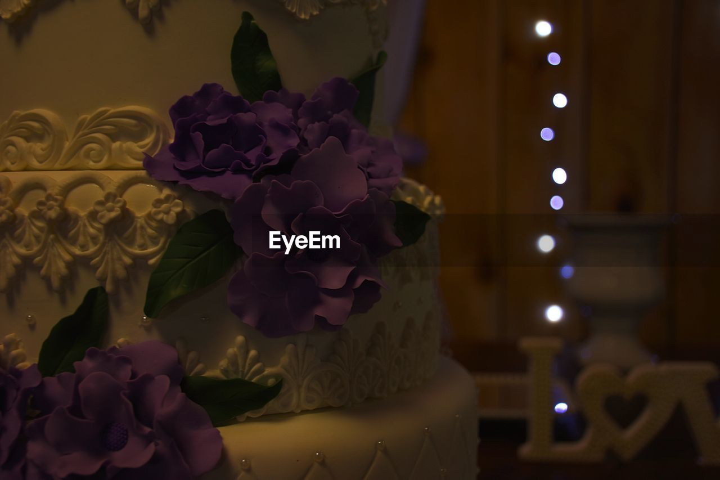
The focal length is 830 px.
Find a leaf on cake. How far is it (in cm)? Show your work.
Position in the image: (192, 260)
Opposite edges: (144, 313), (228, 222)
Span in pixels = √((228 - 144)² + (313 - 222)²) = 124 px
Actual span ≈ 6.7 cm
Distance from the camera = focal length × actual span / span in pixels = 830 × 6.7 / 124 = 44.8 cm
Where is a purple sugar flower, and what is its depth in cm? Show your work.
Position in the image: (310, 271)
Opposite edges: (267, 334), (352, 157)
Span in pixels = √((352 - 267)² + (334 - 157)²) = 196 px
Actual span ≈ 10.6 cm
Distance from the camera = focal length × actual span / span in pixels = 830 × 10.6 / 196 = 44.9 cm
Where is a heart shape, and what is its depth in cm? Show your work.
Position in the image: (625, 389)
Opposite edges: (577, 384), (664, 425)
Span in pixels = √((664 - 577)² + (425 - 384)²) = 96 px
Actual span ≈ 8.7 cm
Distance from the camera = focal length × actual span / span in pixels = 830 × 8.7 / 96 = 75.2 cm
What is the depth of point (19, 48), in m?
0.492
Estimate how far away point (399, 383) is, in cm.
52.4
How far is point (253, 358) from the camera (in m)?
0.458
